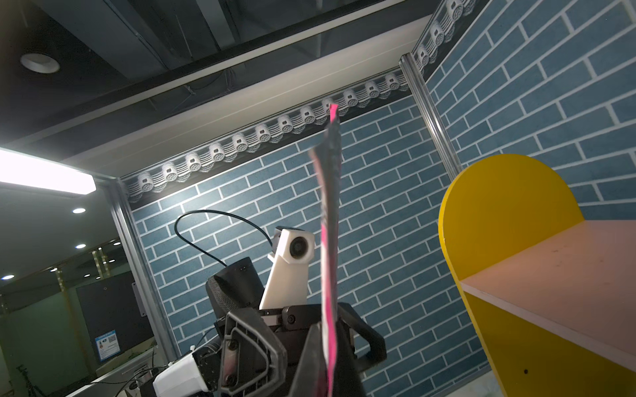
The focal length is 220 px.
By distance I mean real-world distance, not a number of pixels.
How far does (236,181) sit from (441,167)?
67.2 centimetres

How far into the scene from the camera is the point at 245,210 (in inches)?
27.67

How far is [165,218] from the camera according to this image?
686 millimetres

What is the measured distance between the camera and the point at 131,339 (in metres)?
0.714

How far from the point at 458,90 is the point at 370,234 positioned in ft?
1.514

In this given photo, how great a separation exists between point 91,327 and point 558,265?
1.075m

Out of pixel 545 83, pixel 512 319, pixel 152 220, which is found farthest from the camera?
pixel 152 220

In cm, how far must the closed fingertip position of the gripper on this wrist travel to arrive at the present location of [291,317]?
13.9

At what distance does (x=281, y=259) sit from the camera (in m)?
0.224

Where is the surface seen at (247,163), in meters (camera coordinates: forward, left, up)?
(0.712, 0.233, 0.126)

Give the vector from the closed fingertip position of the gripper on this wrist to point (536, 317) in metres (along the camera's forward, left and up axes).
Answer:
(0.105, -0.193, -0.043)

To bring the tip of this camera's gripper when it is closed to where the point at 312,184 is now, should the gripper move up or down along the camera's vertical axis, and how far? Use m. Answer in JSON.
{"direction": "up", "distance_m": 0.113}

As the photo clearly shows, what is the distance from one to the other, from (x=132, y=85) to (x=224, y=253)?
5.309 ft

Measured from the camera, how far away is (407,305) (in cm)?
70.6

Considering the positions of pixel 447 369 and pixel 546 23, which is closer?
pixel 546 23

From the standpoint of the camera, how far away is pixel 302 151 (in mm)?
725

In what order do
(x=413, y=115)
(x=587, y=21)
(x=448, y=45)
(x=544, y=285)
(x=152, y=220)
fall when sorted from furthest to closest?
(x=413, y=115), (x=152, y=220), (x=448, y=45), (x=587, y=21), (x=544, y=285)

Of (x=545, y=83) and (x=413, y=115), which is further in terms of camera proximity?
(x=413, y=115)

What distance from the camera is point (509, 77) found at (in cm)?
49.2

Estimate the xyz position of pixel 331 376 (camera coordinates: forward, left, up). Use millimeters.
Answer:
(64, -3, -46)

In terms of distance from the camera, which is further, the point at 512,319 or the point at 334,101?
the point at 334,101

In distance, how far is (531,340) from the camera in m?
0.301

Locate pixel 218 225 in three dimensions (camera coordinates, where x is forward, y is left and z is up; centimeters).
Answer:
(69.5, 31.9, -5.7)

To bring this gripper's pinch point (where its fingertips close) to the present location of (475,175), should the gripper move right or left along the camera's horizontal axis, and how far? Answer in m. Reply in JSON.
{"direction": "right", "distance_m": 0.220}

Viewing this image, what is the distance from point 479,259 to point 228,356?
1.067 ft

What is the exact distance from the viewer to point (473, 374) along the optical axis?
2.199ft

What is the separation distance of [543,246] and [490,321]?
4.61 inches
